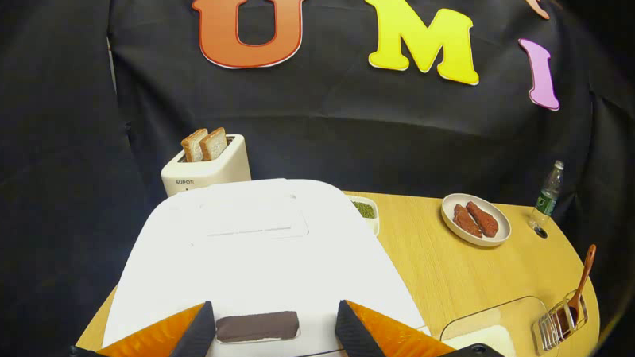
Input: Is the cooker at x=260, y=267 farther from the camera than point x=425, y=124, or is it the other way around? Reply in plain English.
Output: The more distant is point x=425, y=124.
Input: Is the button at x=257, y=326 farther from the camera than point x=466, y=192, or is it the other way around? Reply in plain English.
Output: The more distant is point x=466, y=192.
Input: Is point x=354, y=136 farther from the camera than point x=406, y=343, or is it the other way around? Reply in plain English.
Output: The more distant is point x=354, y=136.
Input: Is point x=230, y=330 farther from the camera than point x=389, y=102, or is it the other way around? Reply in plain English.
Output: The more distant is point x=389, y=102.
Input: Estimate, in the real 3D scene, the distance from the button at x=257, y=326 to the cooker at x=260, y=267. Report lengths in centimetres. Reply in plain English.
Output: About 6.1 cm apart.
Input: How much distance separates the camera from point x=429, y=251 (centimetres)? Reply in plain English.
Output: About 42.2 cm from the camera.
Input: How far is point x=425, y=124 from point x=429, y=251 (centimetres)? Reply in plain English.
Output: Approximately 39.5 cm.
